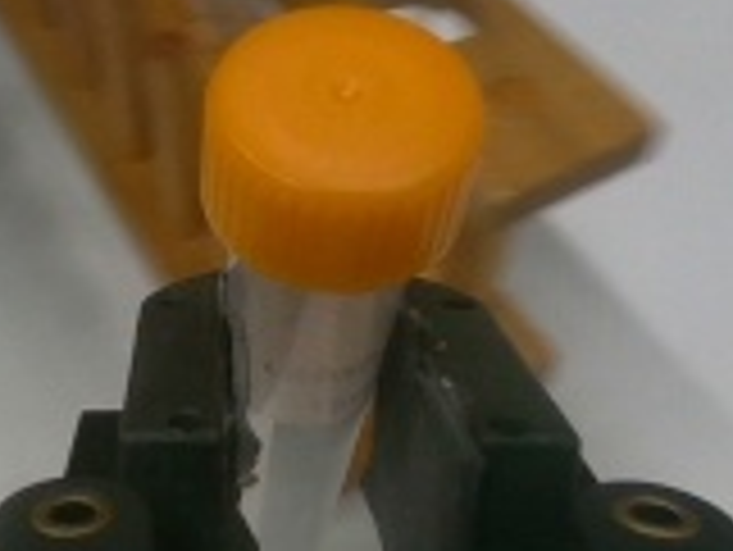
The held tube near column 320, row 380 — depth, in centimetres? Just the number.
8.3

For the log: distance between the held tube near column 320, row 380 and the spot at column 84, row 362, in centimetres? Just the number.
16.4

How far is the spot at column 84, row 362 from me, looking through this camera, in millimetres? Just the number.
234

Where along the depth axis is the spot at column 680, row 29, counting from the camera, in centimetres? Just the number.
32.5

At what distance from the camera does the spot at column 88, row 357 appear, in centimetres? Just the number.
23.5

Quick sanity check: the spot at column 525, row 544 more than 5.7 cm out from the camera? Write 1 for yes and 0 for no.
1

